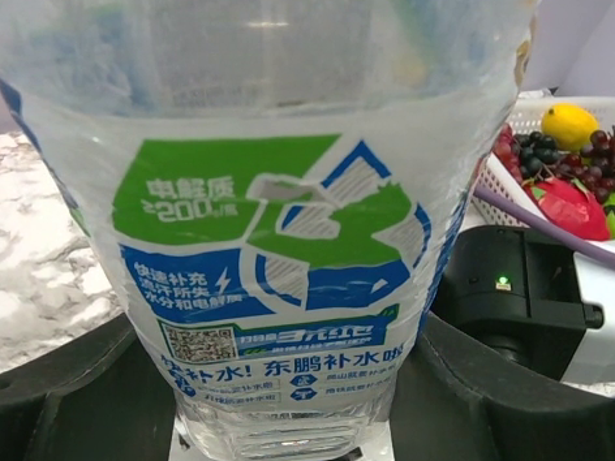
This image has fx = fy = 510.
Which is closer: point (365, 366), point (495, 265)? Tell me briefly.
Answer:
From the camera's viewpoint, the closer of point (365, 366) and point (495, 265) is point (365, 366).
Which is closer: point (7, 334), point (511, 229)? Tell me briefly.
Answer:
From the camera's viewpoint, the closer of point (7, 334) and point (511, 229) is point (511, 229).
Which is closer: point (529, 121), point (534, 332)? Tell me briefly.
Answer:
From the camera's viewpoint, the closer of point (529, 121) and point (534, 332) is point (534, 332).
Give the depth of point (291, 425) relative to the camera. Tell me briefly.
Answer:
From the viewpoint of this photo, point (291, 425) is 0.114 m away.
